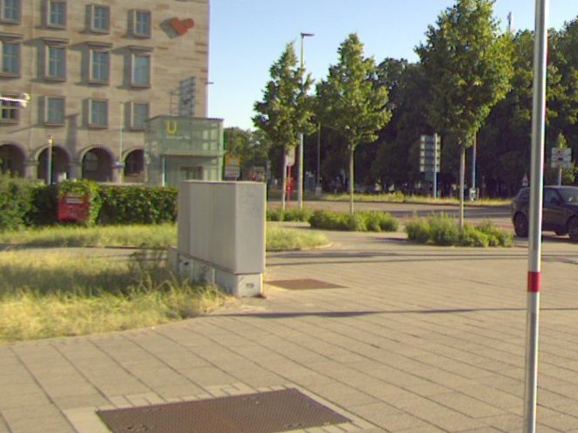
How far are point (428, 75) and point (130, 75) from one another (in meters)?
65.1

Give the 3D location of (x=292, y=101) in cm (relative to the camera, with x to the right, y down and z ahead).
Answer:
(21, -435, 3490)

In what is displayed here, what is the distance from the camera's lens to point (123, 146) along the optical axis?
84.4 meters

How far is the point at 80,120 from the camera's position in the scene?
8303cm

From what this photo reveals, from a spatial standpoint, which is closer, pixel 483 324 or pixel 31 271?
pixel 483 324

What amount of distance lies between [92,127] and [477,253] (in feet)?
228

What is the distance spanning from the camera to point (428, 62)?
22.2 m

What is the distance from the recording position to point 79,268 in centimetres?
1271

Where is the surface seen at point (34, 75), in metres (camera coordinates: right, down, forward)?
(-21.42, -11.92, 81.69)

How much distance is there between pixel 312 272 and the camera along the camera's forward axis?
44.9 feet

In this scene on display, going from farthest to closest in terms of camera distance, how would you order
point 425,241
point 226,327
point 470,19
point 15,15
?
point 15,15 > point 470,19 > point 425,241 > point 226,327

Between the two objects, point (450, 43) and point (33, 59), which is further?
point (33, 59)

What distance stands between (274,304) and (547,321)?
3.02 metres

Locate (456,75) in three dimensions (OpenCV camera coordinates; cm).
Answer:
(404, -330, 2066)

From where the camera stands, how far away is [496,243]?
20713 millimetres

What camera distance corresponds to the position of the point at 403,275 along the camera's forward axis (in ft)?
43.9

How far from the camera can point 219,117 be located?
41.0 metres

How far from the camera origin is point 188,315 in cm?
892

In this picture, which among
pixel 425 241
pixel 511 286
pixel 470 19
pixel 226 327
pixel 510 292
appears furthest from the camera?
pixel 470 19

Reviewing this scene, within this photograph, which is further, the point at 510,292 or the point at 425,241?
the point at 425,241

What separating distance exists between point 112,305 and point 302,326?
7.80 ft

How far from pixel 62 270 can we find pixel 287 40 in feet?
81.2

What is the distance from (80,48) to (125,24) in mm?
4398
